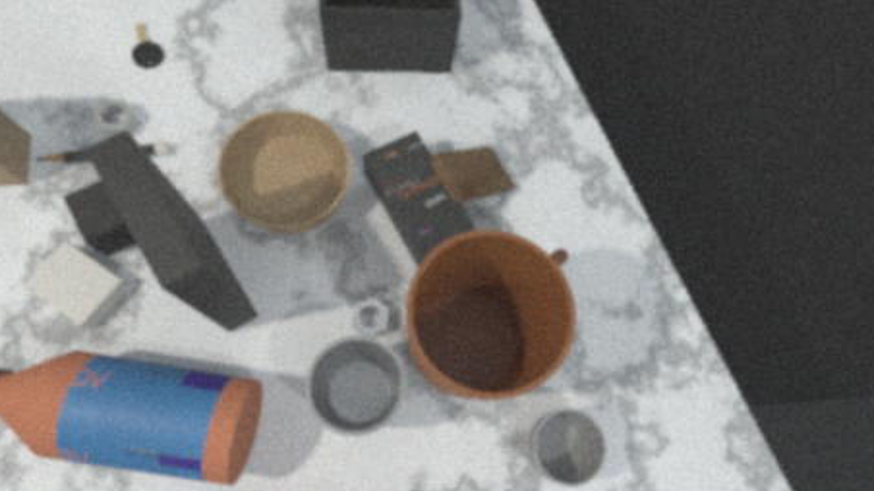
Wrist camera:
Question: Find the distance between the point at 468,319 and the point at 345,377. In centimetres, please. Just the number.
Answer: 10

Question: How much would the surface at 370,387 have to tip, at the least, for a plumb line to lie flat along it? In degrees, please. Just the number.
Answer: 90

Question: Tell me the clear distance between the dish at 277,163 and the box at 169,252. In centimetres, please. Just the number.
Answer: 2

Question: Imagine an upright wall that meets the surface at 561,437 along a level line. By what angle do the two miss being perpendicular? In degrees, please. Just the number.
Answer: 0

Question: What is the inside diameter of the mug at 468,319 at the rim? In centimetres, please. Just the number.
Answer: 9

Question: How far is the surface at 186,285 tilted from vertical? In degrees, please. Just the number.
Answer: 1

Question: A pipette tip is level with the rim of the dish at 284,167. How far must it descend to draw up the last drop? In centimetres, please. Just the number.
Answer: 3

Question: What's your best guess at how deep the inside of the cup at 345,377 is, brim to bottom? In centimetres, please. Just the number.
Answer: 6

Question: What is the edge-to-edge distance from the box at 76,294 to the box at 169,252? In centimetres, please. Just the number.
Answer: 4

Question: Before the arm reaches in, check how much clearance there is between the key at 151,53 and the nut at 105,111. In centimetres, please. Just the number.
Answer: 4

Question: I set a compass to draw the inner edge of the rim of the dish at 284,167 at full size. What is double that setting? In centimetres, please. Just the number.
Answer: 9

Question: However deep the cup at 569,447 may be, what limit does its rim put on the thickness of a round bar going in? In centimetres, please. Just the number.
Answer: 5

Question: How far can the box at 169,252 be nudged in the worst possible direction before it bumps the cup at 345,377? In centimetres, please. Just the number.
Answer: 6

